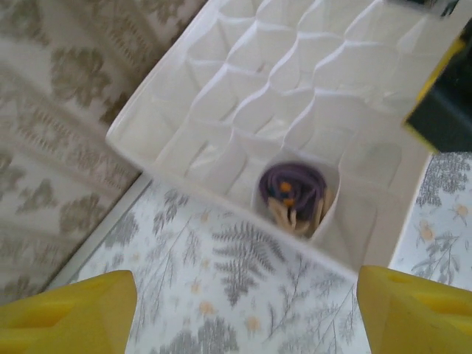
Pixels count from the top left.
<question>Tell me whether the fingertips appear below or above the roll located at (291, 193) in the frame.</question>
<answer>Below</answer>
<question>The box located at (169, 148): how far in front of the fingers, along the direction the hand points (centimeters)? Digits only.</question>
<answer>24.2</answer>
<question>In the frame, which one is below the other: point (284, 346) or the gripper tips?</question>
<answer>Point (284, 346)</answer>
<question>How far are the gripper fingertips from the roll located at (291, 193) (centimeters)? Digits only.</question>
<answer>19.0</answer>
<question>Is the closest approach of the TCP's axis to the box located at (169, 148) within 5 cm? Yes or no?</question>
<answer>No</answer>
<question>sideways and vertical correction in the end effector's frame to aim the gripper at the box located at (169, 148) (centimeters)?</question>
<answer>left by 8.1 / down by 4.3</answer>
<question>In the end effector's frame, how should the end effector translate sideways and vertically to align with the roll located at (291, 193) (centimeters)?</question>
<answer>right by 4.9 / down by 6.3</answer>
